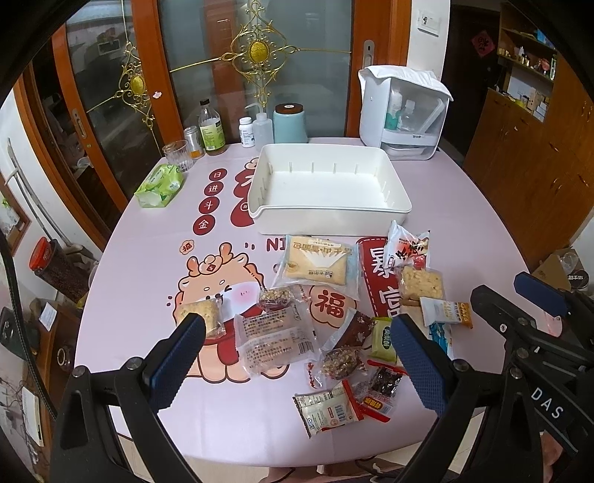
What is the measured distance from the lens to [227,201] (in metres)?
0.540

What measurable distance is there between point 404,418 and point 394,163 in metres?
0.679

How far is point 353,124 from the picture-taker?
0.722 m

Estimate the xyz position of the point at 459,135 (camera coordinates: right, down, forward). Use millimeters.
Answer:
(2125, -1511, 2091)

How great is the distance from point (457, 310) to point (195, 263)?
51.1cm

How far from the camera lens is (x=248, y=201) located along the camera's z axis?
0.416 m

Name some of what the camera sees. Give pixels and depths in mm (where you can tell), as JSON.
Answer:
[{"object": "white dispenser box", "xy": [403, 112], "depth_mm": 528}, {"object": "clear cake pack", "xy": [277, 336]}, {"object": "green packet", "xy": [384, 336]}, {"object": "red-and-white bag", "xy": [408, 249], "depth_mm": 386}, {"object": "green tissue pack", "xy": [159, 186], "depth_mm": 539}, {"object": "empty white bin", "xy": [397, 208]}]

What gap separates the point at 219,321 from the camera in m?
0.335

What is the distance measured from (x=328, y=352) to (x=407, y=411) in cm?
16.7

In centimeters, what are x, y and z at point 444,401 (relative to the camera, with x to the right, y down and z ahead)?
(5.0, 5.0, 5.2)

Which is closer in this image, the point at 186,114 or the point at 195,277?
the point at 195,277

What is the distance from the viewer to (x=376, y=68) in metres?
0.441

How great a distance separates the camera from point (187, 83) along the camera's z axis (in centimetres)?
54.5

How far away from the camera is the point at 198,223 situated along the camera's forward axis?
49.9 cm

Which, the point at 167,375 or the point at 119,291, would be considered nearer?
the point at 167,375

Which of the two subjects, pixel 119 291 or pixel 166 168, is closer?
pixel 119 291

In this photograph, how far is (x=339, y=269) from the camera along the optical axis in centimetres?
38.3

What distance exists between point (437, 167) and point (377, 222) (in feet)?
1.526
